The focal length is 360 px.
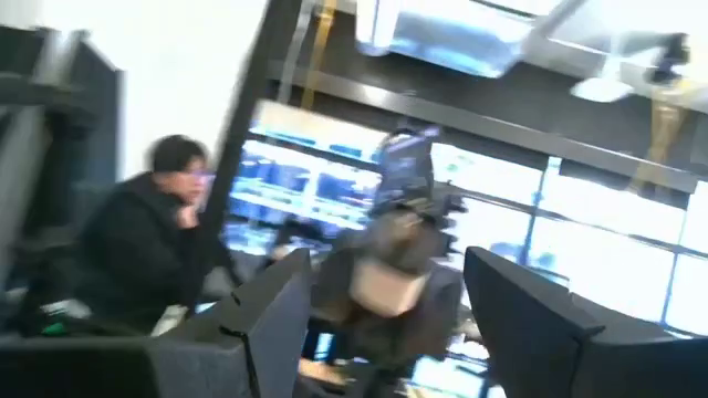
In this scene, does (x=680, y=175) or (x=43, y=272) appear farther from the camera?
(x=680, y=175)

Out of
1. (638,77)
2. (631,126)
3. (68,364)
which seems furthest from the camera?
(631,126)

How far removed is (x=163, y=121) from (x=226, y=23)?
905mm

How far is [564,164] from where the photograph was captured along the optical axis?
11.385ft

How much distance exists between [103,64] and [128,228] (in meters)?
1.708

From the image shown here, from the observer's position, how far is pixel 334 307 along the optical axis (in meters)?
0.241

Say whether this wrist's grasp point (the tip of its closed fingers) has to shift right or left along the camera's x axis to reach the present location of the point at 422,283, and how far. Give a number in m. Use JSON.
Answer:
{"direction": "right", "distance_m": 0.030}

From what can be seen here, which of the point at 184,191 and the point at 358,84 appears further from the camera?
the point at 358,84

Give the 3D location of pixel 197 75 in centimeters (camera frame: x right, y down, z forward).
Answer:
(-129.1, -96.7, 278.1)

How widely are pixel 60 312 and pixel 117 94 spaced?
2.374m

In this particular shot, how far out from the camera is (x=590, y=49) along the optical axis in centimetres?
289.6

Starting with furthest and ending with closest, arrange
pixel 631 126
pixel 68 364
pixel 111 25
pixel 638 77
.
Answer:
1. pixel 631 126
2. pixel 638 77
3. pixel 111 25
4. pixel 68 364

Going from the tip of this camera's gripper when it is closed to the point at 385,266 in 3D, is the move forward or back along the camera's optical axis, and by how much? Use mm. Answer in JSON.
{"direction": "forward", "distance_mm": 137}

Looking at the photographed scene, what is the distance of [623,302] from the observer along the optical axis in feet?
11.274

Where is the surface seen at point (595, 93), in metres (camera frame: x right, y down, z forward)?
(2.154, -0.981, 3.283)

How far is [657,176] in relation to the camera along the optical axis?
3.422 m

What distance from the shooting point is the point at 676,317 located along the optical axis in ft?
11.134

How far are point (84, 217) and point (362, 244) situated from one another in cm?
134.3

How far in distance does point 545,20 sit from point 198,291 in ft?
9.501

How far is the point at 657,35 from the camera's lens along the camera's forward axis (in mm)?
2610

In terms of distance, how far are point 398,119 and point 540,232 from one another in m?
1.758

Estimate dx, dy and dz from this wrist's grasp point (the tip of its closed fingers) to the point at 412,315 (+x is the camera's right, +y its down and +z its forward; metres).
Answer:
(0.023, 0.060, 0.134)

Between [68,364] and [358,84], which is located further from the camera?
[358,84]

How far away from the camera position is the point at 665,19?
2445 mm

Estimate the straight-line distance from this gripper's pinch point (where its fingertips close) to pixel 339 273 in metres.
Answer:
0.142

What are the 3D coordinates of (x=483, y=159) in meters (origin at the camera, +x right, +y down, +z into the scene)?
(1.179, -0.386, 3.481)

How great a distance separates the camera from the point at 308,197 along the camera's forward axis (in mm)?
3381
